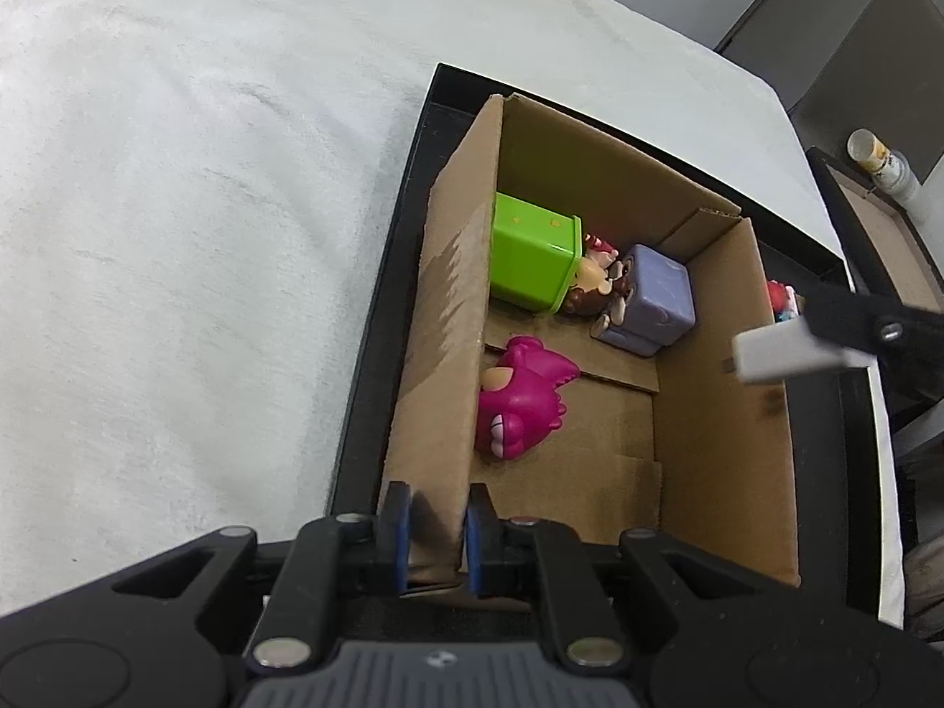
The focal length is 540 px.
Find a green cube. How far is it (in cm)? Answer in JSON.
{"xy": [534, 257], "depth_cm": 24.5}
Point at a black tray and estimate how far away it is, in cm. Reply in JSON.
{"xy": [830, 409], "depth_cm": 36.8}
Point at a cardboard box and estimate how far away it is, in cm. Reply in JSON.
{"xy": [662, 441], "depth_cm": 27.6}
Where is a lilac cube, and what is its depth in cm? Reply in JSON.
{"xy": [646, 319], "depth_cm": 27.0}
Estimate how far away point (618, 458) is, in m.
0.27
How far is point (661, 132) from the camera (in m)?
0.43
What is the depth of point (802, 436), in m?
0.34
